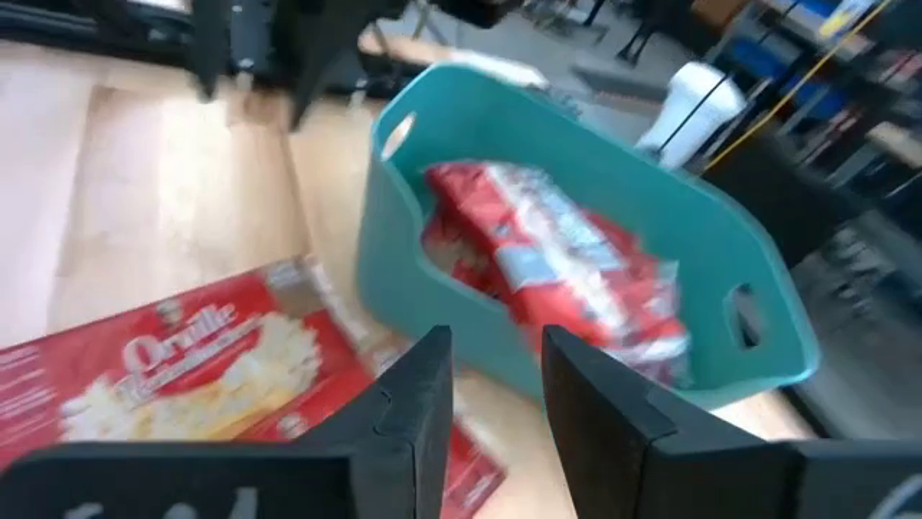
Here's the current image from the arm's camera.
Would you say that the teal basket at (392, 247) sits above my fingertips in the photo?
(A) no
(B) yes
(B) yes
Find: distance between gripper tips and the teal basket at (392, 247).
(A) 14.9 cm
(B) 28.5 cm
(A) 14.9 cm
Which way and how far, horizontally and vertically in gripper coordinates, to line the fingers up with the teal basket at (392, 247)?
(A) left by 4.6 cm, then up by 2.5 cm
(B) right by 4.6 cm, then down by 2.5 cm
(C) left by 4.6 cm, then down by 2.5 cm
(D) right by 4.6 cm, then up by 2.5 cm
(C) left by 4.6 cm, then down by 2.5 cm
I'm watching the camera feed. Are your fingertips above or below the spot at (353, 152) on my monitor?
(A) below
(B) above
(A) below
